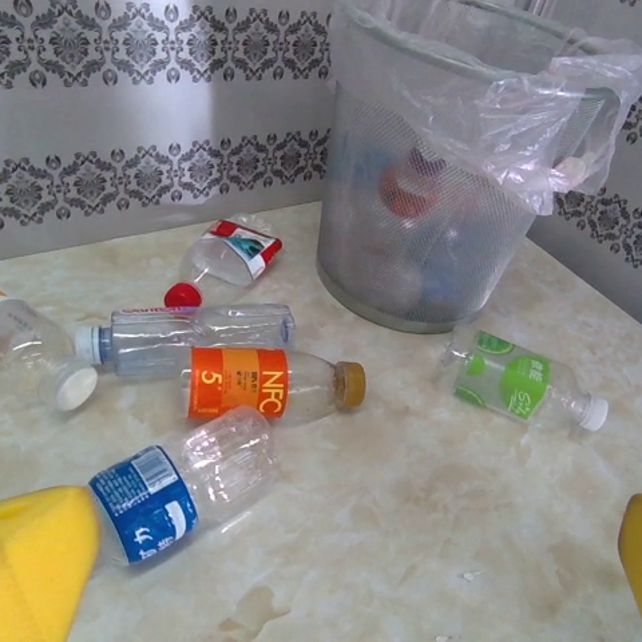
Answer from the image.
1. If the blue-label bottle @ (163, 492) is the reference, is the green-label bottle @ (518, 381) closer to the camera or farther away?
Farther
2. To bring the blue-label bottle @ (163, 492) to the green-label bottle @ (518, 381), is the motion to the right or to the left in the image?
Right
3. What sideways direction in this view does the orange NFC bottle @ (264, 385) need to be moved for it to be in line with the gripper?
Right
4. To land on the green-label bottle @ (518, 381), should the blue-label bottle @ (163, 492) move up or down on screen?
Up
